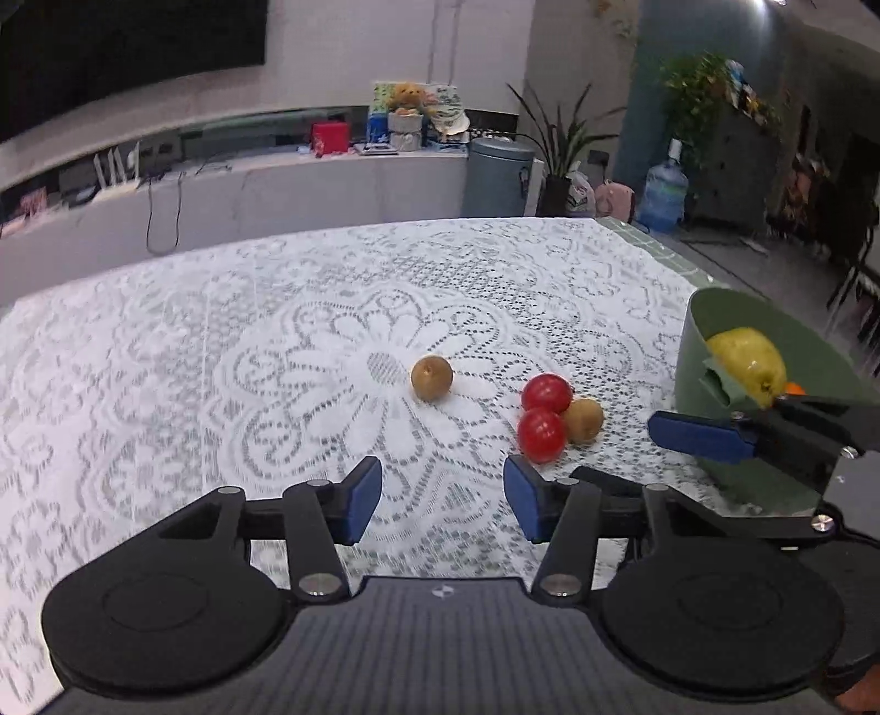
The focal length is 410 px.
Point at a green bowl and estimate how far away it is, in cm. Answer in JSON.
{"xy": [707, 390], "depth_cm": 18.9}
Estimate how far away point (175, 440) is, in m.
0.212
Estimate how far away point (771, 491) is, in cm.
17.6
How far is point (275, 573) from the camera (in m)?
0.163
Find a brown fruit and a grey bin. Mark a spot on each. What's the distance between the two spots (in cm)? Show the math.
Brown fruit: pixel (432, 373), depth ≈ 25.4 cm
Grey bin: pixel (499, 167), depth ≈ 136.3 cm
Offset across the image ≈ 76.3 cm
Depth offset = 136.3 - 25.4 = 110.9 cm
Total distance = sqrt(offset across the image^2 + depth offset^2) = sqrt(76.3^2 + 110.9^2) = 134.6 cm
